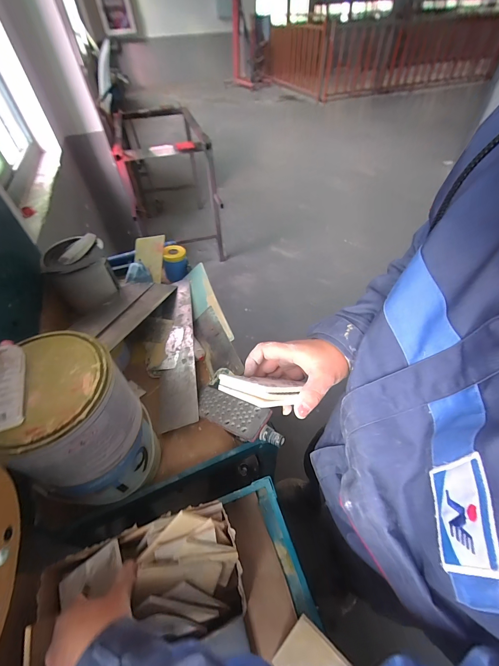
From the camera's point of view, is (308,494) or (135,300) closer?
(135,300)

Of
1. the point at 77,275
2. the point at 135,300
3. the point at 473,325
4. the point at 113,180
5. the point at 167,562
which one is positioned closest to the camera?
the point at 473,325

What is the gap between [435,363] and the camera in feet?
0.809

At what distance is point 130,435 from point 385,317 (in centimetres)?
36.8

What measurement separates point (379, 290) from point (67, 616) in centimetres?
50.9

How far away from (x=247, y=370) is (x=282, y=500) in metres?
0.919

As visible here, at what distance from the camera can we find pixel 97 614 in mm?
277

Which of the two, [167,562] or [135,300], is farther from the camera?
[135,300]

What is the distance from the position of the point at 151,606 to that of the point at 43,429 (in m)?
0.230

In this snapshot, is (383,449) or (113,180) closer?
(383,449)

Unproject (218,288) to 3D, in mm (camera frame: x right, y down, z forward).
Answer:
(-206, -289, 1857)

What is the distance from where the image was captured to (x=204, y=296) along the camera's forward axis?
79.4 centimetres

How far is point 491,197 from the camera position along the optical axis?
22.3 cm

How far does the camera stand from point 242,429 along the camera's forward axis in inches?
20.12

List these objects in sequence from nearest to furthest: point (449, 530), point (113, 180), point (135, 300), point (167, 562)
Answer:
1. point (449, 530)
2. point (167, 562)
3. point (135, 300)
4. point (113, 180)

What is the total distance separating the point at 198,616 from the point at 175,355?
0.465 meters

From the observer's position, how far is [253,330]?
181.1 centimetres

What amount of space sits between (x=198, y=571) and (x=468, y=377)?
0.366 m

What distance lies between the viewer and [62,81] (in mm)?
1641

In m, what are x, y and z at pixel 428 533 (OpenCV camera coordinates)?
(0.134, 0.150, 0.212)

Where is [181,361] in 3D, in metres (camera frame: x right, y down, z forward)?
(-0.163, 0.067, 0.675)

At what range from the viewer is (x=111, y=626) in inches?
10.12

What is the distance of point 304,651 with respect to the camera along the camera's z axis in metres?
0.356
